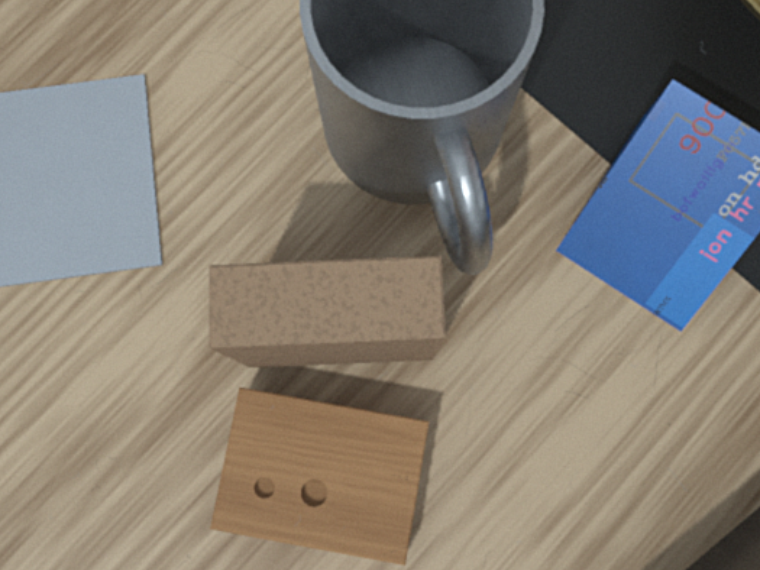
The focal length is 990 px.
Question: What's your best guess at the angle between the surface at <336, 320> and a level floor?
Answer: 0°

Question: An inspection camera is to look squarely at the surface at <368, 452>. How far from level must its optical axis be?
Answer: 90°

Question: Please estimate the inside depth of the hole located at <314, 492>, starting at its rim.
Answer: 0.4 cm

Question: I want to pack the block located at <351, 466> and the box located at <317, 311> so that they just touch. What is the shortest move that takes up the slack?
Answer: 0.8 cm

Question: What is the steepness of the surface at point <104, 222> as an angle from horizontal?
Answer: 0°

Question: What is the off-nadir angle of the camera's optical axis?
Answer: 9°

